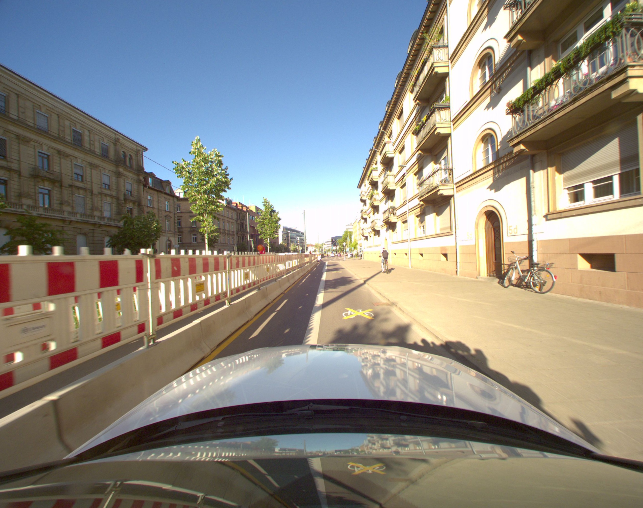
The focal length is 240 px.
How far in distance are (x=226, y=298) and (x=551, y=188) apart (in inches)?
367

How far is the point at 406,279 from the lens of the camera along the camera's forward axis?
12.1m

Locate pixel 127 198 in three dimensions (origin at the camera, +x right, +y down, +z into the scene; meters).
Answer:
(-28.58, -7.72, 34.65)

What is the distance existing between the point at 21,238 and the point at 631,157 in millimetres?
39416

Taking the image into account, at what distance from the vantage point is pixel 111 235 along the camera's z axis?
31.7 metres

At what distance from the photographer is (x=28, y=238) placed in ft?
75.6

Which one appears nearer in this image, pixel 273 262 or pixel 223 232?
pixel 273 262

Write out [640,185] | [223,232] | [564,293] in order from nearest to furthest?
[640,185], [564,293], [223,232]

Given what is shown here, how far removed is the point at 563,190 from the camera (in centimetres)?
690

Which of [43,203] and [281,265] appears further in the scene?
[43,203]

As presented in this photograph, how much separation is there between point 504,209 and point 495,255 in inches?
81.9

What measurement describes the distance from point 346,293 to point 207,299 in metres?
6.05

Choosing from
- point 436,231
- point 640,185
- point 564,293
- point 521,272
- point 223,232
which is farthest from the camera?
point 223,232

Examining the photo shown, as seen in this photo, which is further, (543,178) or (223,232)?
(223,232)

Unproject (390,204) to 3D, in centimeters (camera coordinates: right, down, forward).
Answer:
(691, -513, 2595)

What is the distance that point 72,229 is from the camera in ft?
88.8

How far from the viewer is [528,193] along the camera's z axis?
787 centimetres

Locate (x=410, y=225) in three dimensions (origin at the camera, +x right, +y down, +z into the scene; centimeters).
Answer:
(685, -216, 1955)

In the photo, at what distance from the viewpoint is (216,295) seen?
446cm

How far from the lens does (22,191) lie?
2293 centimetres

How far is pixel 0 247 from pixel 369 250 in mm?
41422

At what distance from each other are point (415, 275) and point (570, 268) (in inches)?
274

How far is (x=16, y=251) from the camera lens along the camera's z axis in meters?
19.1
